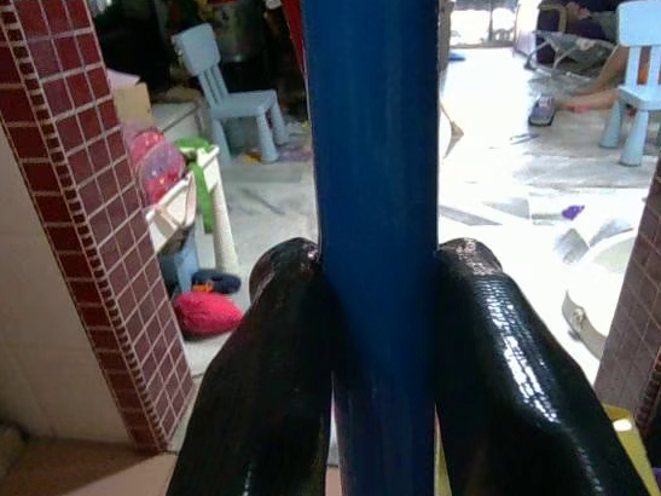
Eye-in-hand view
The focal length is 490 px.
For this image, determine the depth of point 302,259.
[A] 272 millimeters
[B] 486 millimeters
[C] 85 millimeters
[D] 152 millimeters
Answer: [C] 85 millimeters
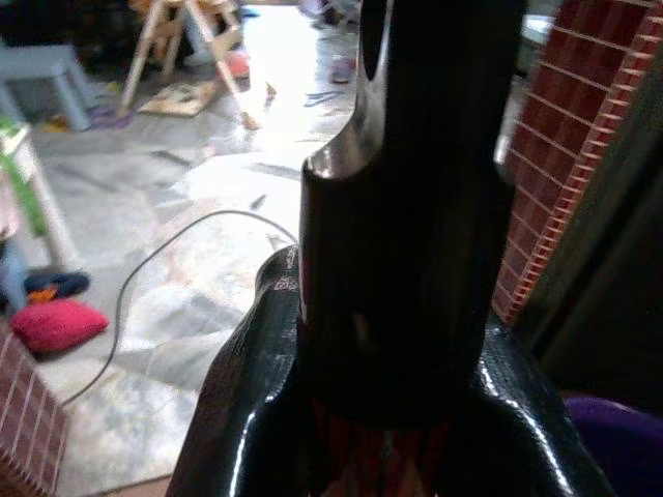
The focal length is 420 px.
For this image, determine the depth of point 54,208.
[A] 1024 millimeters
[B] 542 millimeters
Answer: [A] 1024 millimeters
